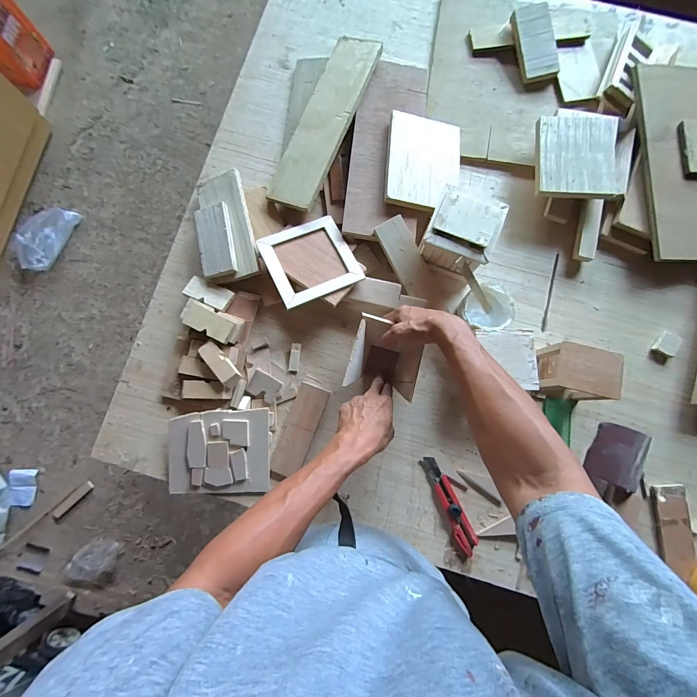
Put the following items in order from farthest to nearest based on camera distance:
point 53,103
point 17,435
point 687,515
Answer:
point 53,103
point 17,435
point 687,515

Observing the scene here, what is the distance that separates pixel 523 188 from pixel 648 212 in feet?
0.74

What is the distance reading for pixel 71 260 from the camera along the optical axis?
150.4 centimetres

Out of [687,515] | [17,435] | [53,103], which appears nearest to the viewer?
[687,515]

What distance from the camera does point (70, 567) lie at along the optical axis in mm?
1276

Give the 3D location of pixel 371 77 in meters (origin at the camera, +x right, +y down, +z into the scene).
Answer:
(0.046, -0.547, 0.666)

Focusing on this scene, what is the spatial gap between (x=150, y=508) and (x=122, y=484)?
5.90 inches

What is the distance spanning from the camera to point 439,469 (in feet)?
1.92

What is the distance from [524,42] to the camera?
27.02 inches

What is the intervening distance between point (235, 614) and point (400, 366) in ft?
1.38

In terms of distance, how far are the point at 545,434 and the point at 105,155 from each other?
7.032ft

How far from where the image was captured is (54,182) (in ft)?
5.14

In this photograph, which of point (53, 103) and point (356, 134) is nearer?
point (356, 134)

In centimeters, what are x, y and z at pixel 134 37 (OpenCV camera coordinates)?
(-114.1, -165.7, 175.7)

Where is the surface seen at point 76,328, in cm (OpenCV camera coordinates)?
(-121.4, -9.1, 147.1)

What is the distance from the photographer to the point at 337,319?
626 millimetres

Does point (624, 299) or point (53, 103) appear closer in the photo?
point (624, 299)

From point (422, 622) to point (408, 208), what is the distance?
0.61m

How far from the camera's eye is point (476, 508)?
57.5 centimetres

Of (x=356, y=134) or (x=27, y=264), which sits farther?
(x=27, y=264)

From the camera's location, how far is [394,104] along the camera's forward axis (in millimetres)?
671

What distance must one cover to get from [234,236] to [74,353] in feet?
4.28

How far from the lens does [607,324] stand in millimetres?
628
